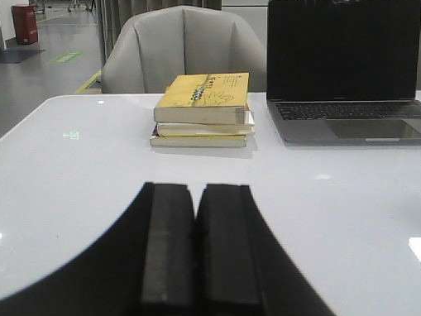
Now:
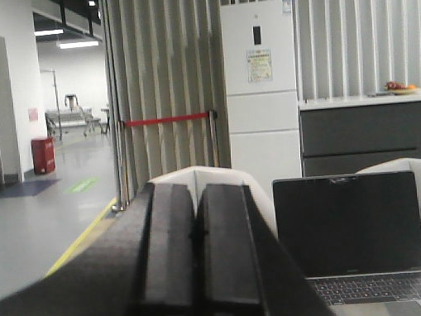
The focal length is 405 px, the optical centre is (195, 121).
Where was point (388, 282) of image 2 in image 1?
[374, 107]
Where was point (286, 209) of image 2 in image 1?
[279, 31]
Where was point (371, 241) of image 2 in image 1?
[364, 68]
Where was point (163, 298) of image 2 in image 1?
on the gripper
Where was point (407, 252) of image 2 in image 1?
[398, 82]
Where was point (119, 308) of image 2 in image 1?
on the gripper
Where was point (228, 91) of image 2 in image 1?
out of view
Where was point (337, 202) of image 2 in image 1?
[335, 25]
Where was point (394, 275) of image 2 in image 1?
[382, 102]
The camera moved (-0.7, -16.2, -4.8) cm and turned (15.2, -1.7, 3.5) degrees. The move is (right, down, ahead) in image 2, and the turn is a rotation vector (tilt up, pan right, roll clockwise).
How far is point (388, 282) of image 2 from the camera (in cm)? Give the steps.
Match in image 1: (374, 107)
Lens distortion: small
Without the rotation = (374, 107) rotated by (-15.2, 1.7, -3.5) degrees = (395, 205)
Shift in y = 205 - 282 = -77 px
Pixels from centre = 205 - 121 = 84 px
Depth = (focal length * move down - pixels from centre * move ahead) / shift = (405 * (-16.2) - 84 * (-4.8)) / (-77) = (-6561 - (-403.2)) / (-77) = -6157.8 / (-77) = 80.0 cm
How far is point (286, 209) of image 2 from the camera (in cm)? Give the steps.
Match in image 1: (279, 31)
Lens distortion: small
Without the rotation = (279, 31) rotated by (-15.2, 1.7, -3.5) degrees = (287, 134)
Shift in y = 134 - 209 = -75 px
Pixels from centre = 134 - 121 = 13 px
Depth = (focal length * move down - pixels from centre * move ahead) / shift = (405 * (-16.2) - 13 * (-4.8)) / (-75) = (-6561 - (-62.4)) / (-75) = -6498.6 / (-75) = 86.6 cm
